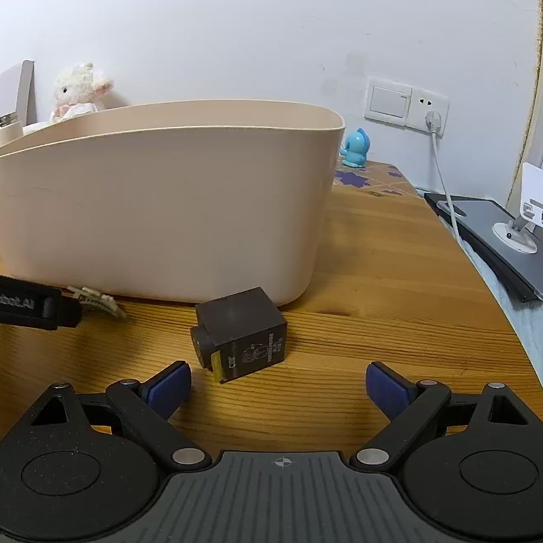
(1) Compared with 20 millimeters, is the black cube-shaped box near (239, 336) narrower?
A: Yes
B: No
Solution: B
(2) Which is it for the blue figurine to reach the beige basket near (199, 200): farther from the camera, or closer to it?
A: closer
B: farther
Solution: A
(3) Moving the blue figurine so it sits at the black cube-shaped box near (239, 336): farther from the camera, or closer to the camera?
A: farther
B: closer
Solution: B
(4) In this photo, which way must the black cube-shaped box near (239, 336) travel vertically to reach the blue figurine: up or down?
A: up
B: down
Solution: A
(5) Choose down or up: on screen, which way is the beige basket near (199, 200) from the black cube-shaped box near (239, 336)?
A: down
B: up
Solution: B
